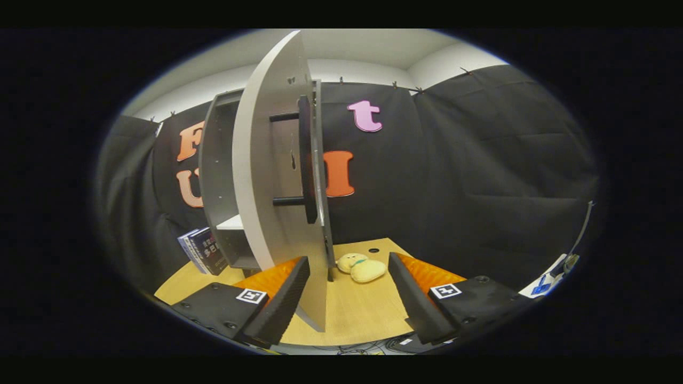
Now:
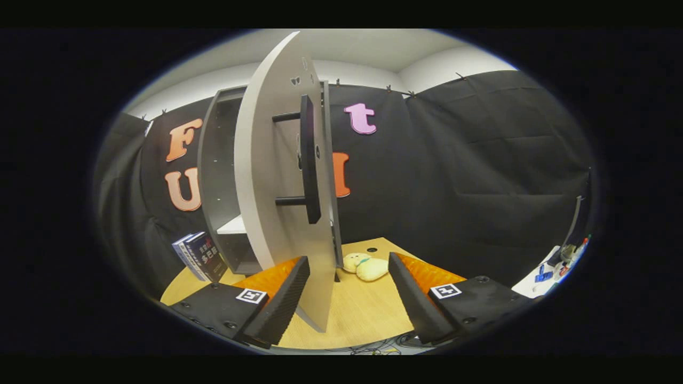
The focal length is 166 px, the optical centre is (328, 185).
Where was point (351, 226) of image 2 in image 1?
[354, 226]
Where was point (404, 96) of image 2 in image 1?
[412, 92]
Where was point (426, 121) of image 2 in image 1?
[433, 117]
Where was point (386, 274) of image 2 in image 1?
[383, 275]
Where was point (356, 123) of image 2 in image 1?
[360, 121]
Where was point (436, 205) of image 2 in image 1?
[444, 206]
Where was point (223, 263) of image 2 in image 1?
[224, 258]
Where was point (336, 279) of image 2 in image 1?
[329, 279]
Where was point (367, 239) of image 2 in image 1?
[370, 239]
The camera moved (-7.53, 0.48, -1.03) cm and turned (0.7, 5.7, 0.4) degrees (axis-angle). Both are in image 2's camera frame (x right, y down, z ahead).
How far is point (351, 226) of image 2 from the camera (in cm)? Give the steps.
Same point in image 1: (354, 226)
Lens distortion: small
Corrected for the turn = (354, 226) rotated by (-0.7, -5.7, -0.4) degrees = (338, 228)
Shift in x = 338 - 351 = -13 px
Pixels from centre = 338 - 328 = 10 px
Depth = (focal length * move right - pixels from centre * move ahead) / shift = (166 * (-7.53) - 10 * (-1.03)) / (-13) = (-1249.98 - (-10.3)) / (-13) = -1239.68 / (-13) = 95.4 cm
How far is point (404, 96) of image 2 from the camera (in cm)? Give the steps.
Same point in image 1: (412, 92)
Lens distortion: too large to triangulate
Depth by eye ≈ 106.2 cm
